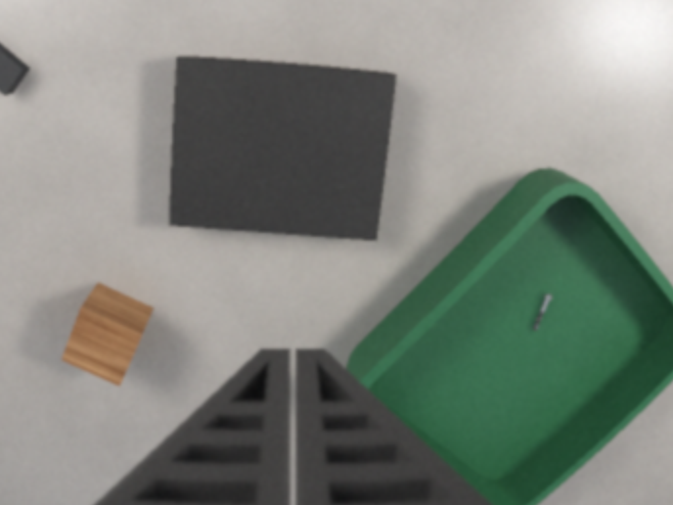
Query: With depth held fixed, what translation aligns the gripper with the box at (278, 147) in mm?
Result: 8 to the left and 3 up
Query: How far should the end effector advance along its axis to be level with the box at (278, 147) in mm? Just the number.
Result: 250
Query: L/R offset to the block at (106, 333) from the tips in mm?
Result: 108 to the left
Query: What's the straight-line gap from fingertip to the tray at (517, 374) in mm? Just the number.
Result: 351
